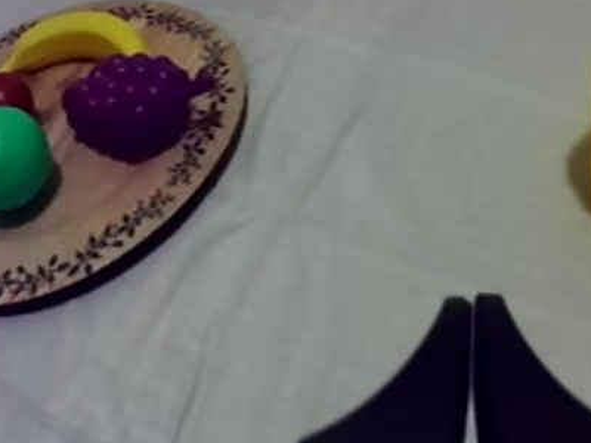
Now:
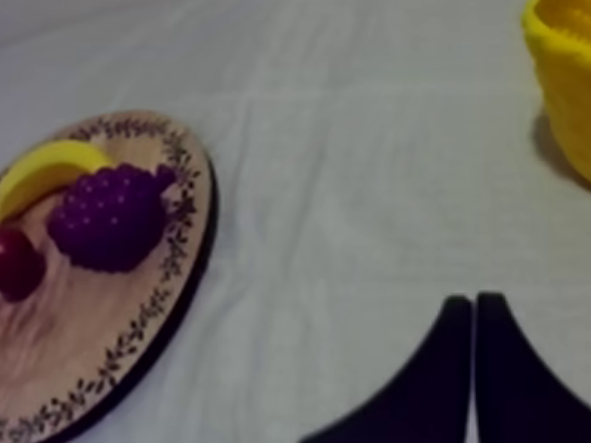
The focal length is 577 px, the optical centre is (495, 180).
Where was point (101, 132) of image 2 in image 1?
[141, 17]
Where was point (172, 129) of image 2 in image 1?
[216, 38]
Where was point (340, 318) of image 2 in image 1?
[338, 278]
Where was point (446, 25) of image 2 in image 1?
[510, 28]
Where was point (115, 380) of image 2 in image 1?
[92, 268]
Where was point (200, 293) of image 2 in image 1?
[201, 208]
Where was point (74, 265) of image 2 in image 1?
[78, 140]
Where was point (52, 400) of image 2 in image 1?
[18, 268]
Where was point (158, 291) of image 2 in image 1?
[161, 194]
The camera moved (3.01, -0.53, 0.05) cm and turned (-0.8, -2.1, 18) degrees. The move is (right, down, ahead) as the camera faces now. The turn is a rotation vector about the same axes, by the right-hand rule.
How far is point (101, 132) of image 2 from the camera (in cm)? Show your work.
Match in image 1: (141, 17)
Lens distortion: too large to triangulate
Estimated depth: about 39.8 cm
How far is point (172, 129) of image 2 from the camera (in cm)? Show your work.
Match in image 1: (216, 38)
Lens distortion: too large to triangulate
Estimated depth: about 38.5 cm
